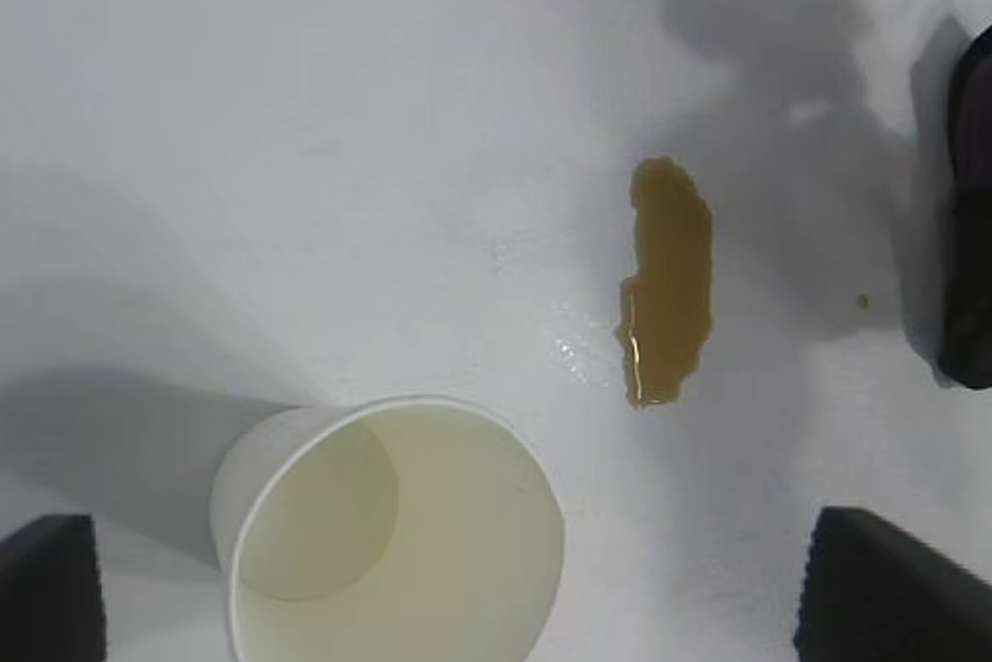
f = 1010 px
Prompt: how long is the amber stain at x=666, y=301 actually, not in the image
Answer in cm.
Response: 7.4 centimeters.

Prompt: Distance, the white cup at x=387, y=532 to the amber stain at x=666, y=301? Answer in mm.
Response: 111 millimeters.

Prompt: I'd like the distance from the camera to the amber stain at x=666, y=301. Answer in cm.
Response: 30.9 centimeters.

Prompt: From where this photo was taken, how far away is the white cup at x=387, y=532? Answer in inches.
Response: 10.7 inches.

